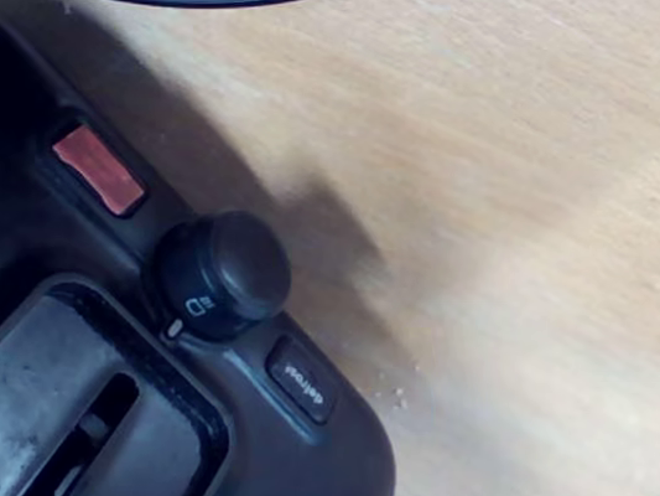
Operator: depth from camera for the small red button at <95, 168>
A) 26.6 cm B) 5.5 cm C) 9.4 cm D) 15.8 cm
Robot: A
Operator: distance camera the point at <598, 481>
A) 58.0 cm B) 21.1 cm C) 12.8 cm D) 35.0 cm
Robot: D
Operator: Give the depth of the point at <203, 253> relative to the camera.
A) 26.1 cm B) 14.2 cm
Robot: A
